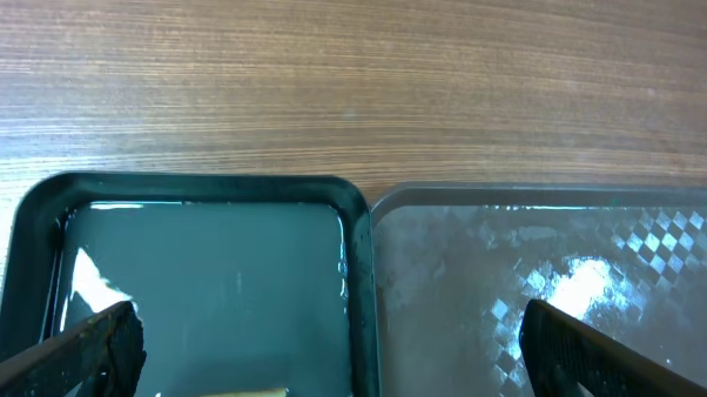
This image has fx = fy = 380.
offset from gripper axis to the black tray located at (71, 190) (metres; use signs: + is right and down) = [-0.154, 0.029]
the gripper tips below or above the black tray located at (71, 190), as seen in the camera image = below
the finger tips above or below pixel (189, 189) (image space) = below
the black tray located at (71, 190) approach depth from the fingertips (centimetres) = 12.9
